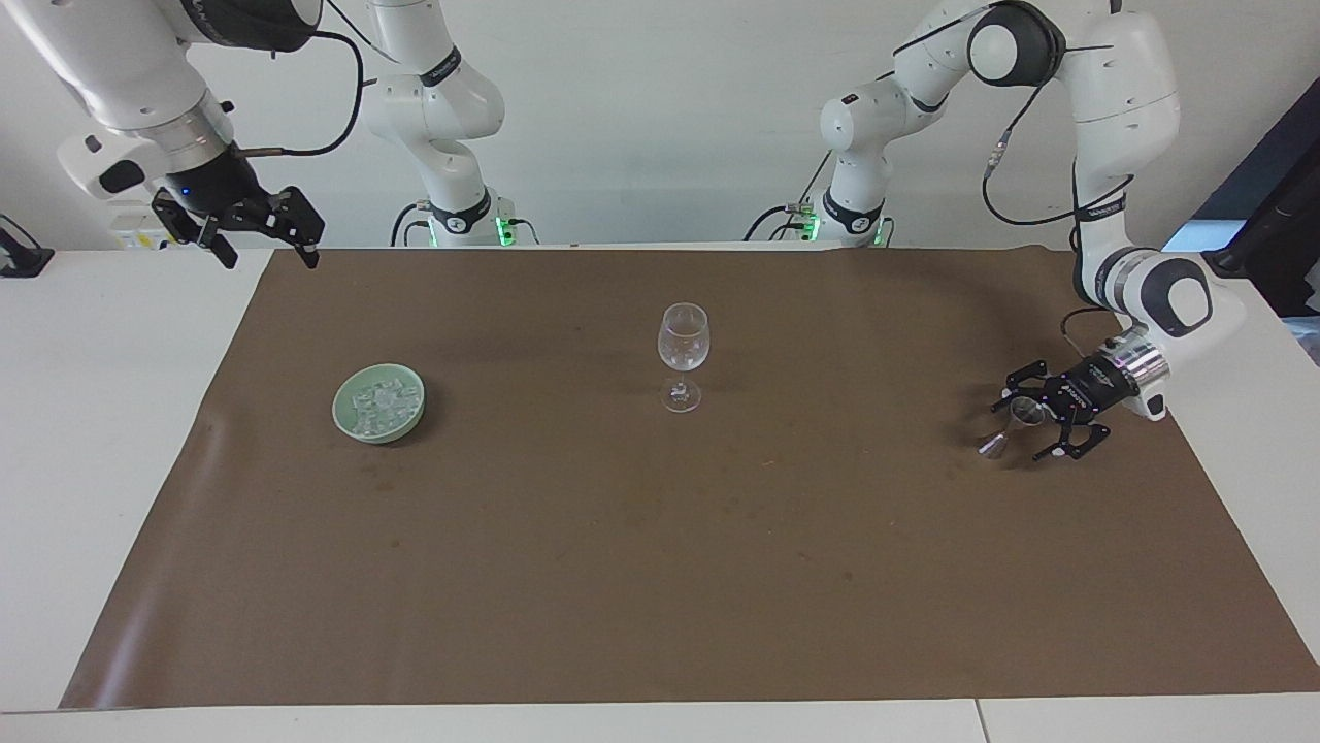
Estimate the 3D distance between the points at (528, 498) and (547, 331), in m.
0.320
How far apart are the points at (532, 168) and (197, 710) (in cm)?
146.0
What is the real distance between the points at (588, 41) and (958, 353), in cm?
111.7
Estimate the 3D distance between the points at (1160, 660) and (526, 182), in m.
1.738
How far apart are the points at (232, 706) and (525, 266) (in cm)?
80.0
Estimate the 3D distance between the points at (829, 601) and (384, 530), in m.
0.631
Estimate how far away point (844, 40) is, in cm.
154.7
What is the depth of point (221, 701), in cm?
77.5
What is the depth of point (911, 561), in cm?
89.1
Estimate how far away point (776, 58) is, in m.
1.589
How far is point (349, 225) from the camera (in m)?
1.944
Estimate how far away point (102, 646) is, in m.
0.806
